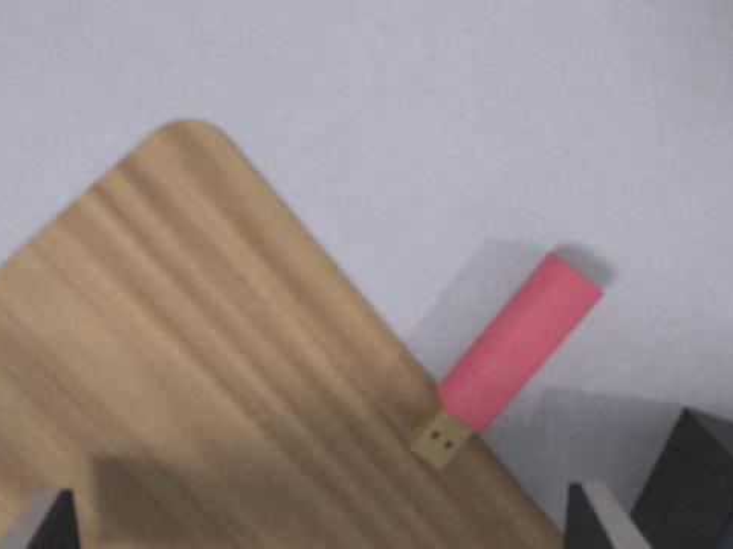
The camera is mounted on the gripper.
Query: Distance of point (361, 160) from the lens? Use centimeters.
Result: I'd estimate 14.5 centimeters.
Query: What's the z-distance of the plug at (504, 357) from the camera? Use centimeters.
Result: The depth is 14.3 centimeters.
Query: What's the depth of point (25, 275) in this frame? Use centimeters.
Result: Point (25, 275) sits about 14.9 centimeters away.
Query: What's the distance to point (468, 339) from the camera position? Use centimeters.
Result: Depth: 15.6 centimeters.
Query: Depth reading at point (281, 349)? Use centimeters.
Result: 15.5 centimeters, roughly.
